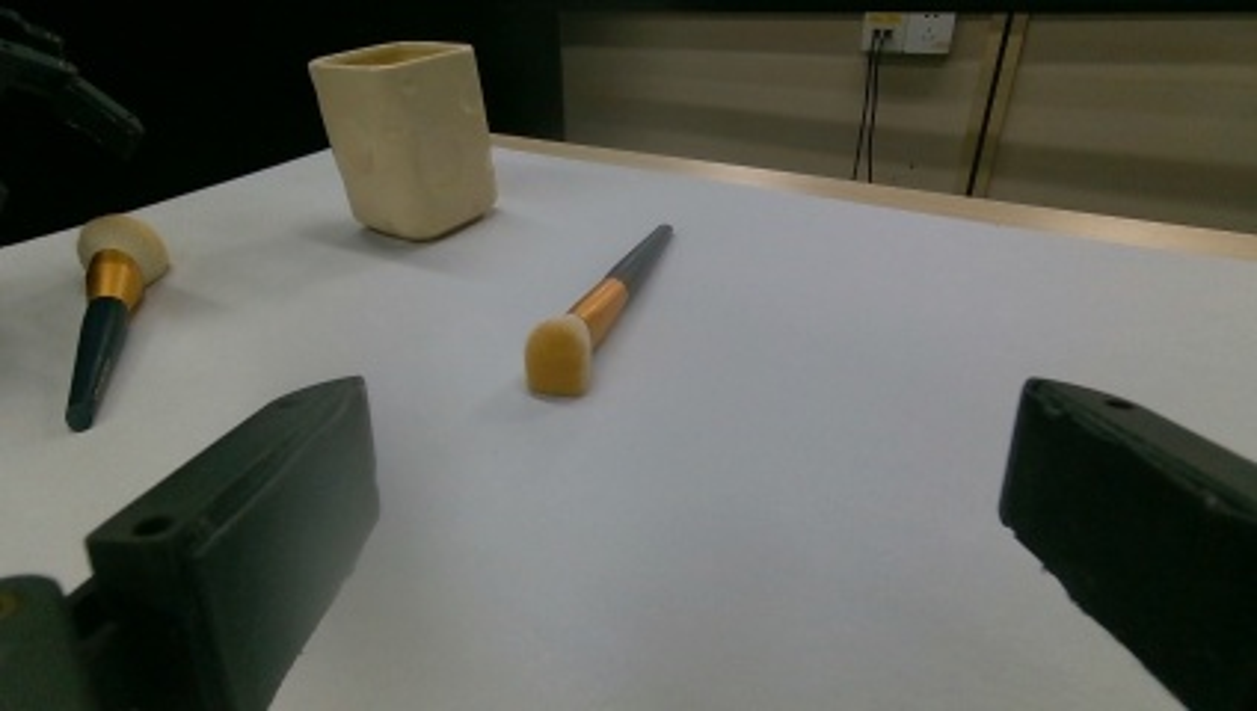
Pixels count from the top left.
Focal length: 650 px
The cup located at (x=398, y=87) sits 36.3 centimeters from the camera.
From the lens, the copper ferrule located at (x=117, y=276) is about 35.3 centimeters away.
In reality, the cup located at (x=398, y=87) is 9.5 centimeters wide.
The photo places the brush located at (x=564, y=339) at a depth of 26.4 centimeters.
